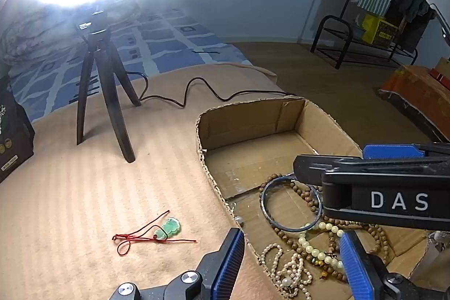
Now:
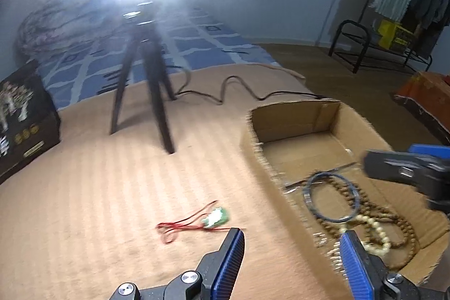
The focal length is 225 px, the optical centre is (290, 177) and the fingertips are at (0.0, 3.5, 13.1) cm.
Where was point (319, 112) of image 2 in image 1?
[280, 111]
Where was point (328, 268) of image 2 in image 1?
[274, 286]
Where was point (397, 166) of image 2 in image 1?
[321, 170]
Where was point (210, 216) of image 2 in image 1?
[162, 227]
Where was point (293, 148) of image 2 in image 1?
[253, 151]
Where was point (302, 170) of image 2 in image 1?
[261, 174]
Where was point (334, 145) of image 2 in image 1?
[300, 145]
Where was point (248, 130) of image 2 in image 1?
[196, 135]
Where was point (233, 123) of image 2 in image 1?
[193, 127]
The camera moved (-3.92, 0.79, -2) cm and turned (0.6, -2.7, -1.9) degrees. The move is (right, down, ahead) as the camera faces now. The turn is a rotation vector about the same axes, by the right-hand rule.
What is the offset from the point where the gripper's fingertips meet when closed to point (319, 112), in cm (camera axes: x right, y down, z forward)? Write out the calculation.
In image 1: (280, 111)
Lens distortion: small
Corrected for the turn = (280, 111) rotated by (-0.6, 2.7, 1.9) degrees = (293, 113)
Parallax in x = 293 − 319 = -26 px
Pixels from centre = 293 − 290 = 3 px
Depth = (focal length × move right − pixels from centre × move ahead) / parallax = (225 × (-3.92) − 3 × (-2)) / (-26) = (-882 − (-6)) / (-26) = -876 / (-26) = 33.7 cm
Right of the camera ≈ 4.5 cm
Down from the camera ≈ -10.0 cm
From the fingertips = (right, down, depth) − fingertips = (4.5, -10.0, 33.7) − (0.0, 3.5, 13.1) = (4.5, -13.5, 20.6) cm
Would the fingertips close on that exact spot? no
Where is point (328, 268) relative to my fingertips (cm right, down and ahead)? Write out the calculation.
In image 1: (274, 286)
Lens distortion: too large to triangulate
Depth by eye ≈ 17.5 cm
Right of the camera ≈ 3.2 cm
Down from the camera ≈ 7.6 cm
From the fingertips = (right, down, depth) − fingertips = (3.2, 7.6, 17.5) − (0.0, 3.5, 13.1) = (3.2, 4.1, 4.4) cm
Would the fingertips close on that exact spot? no
